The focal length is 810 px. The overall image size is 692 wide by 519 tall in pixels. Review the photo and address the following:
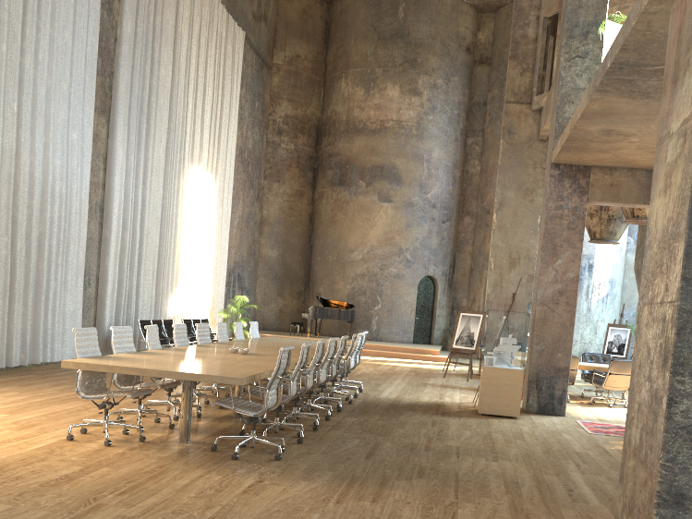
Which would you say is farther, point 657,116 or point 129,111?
point 129,111

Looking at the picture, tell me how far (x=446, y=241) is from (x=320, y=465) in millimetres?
20687

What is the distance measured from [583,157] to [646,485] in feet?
25.0

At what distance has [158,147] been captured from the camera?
58.2ft

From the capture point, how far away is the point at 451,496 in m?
6.24

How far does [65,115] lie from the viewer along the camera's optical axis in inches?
541

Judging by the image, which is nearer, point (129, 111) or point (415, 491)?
point (415, 491)

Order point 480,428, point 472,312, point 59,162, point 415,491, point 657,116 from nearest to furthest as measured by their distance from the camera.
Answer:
point 415,491 < point 657,116 < point 480,428 < point 59,162 < point 472,312

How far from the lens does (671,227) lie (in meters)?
5.25

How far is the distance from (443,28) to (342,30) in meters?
3.31

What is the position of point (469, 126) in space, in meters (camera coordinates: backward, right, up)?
(-28.22, 4.20, 4.47)

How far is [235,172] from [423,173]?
6.29 metres

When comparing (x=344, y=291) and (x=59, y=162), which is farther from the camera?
(x=344, y=291)

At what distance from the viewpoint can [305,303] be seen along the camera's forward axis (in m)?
28.5

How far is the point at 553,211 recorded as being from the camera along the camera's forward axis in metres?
12.5

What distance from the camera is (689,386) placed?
189 inches

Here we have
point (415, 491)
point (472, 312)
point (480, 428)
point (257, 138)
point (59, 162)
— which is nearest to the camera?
point (415, 491)

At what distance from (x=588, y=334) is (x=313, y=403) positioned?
17.1 metres

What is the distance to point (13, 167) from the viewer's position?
40.2ft

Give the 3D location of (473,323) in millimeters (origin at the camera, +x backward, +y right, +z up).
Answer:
(-17848, 2819, -1417)

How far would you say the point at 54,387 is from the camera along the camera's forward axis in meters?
10.9

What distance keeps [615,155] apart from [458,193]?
638 inches

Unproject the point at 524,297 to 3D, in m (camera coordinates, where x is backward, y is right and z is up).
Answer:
(-19.31, 4.26, -0.91)
